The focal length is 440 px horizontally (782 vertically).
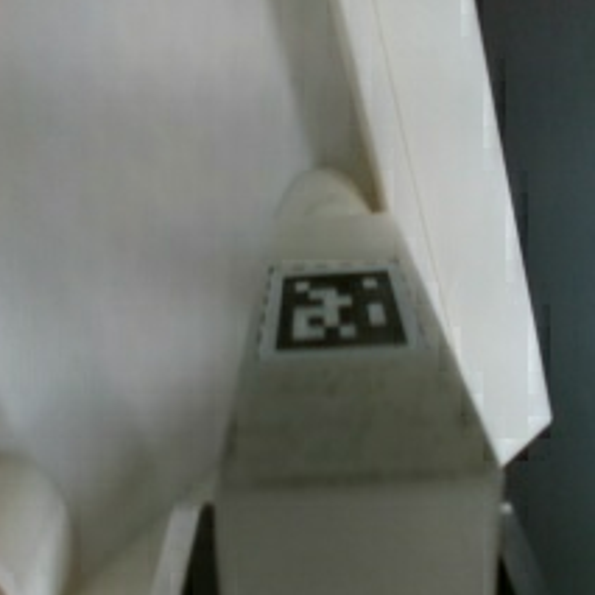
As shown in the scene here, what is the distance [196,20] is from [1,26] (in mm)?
53

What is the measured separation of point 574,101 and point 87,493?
17.1 centimetres

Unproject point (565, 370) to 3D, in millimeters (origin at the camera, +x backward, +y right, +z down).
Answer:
(-150, 92, 14)

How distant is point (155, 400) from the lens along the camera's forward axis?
0.145m

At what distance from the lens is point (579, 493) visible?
0.521 feet

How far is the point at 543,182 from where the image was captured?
0.137 metres

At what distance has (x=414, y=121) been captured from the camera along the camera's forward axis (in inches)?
4.11

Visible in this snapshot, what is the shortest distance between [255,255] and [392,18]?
5.8 centimetres

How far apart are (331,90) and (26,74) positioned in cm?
8.5

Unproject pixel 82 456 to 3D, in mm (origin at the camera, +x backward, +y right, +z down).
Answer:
(-148, -71, 30)

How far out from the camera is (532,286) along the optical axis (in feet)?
0.471

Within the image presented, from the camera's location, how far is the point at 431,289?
0.369ft

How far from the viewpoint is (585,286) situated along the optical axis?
144 mm

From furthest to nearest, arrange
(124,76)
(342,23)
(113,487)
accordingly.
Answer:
(113,487) → (124,76) → (342,23)

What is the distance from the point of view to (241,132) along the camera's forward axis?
5.10 inches

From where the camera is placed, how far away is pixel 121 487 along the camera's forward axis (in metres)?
0.151

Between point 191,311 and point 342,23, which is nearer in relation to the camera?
point 342,23

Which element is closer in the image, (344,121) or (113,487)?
(344,121)

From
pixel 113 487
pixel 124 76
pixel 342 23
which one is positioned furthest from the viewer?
pixel 113 487

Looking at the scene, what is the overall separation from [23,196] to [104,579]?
74 millimetres

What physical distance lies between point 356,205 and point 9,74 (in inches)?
3.85

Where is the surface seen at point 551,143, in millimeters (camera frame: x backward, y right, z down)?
(-135, 78, -27)

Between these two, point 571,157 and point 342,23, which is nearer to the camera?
point 342,23
